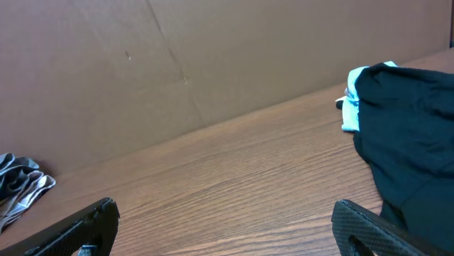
how far left or right do the fingers have to go to be in line with the black fabric near (404, 137)
244 millimetres right, roughly.
How much reach is still needed along the approach axis to get level with the black fabric near (404, 137)?
Approx. 207 millimetres.
